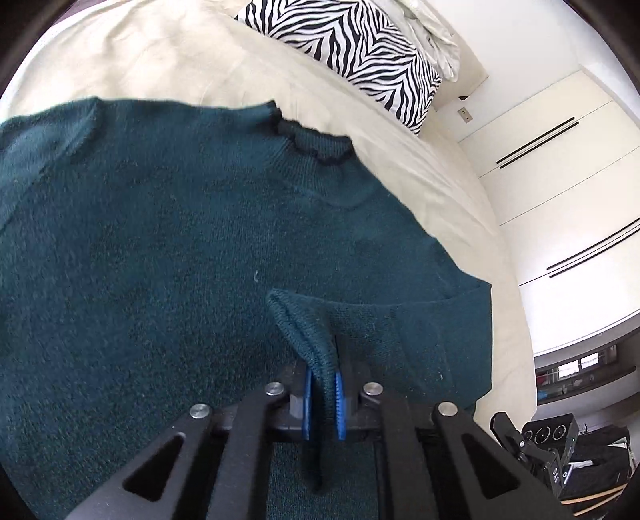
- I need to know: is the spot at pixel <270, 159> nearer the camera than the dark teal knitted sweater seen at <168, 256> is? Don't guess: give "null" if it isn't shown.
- no
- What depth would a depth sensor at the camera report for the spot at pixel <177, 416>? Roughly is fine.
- Estimated at 86 mm.
